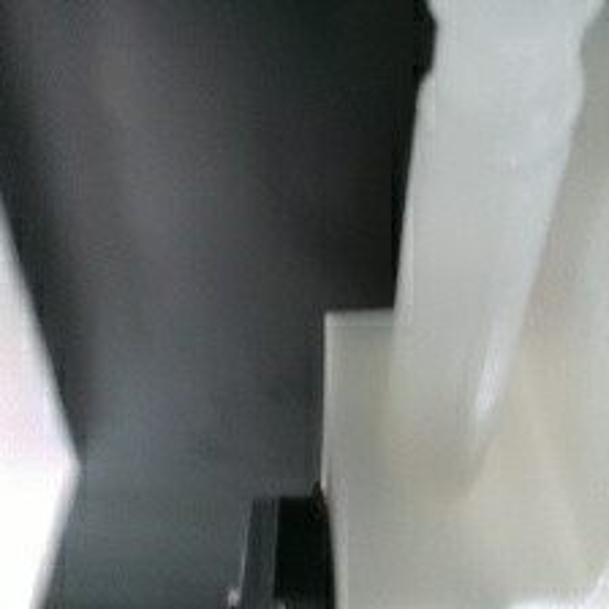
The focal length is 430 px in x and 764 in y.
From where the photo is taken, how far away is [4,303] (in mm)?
108
